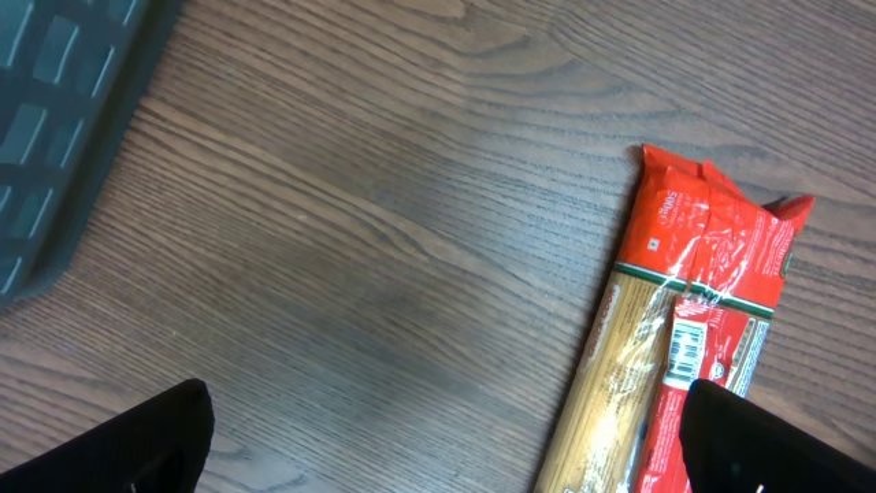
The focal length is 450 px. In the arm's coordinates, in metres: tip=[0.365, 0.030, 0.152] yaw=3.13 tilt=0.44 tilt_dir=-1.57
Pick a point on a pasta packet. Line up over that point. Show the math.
Pasta packet: at (706, 241)
Where the gripper would land: (439, 301)
Gap right in the picture ≈ 0.131 m
Gap up in the picture ≈ 0.037 m
Picture right, in the arm's axes = (cos(yaw), sin(yaw)) = (cos(3.13), sin(3.13)) = (-1.000, 0.012)
Picture up, in the arm's axes = (-sin(yaw), cos(yaw)) = (-0.012, -1.000)
Move = gap right × picture right + gap up × picture up = 0.131 × (-1.000, 0.012) + 0.037 × (-0.012, -1.000) = (-0.131, -0.035) m
New position = tip + move = (0.365, 0.030) + (-0.131, -0.035) = (0.234, -0.005) m
Length of the move = √((-0.131)² + (-0.035)²) = 0.136 m
Lined up to begin with (within 0.02 m)? 0.136 ≥ 0.02, so no
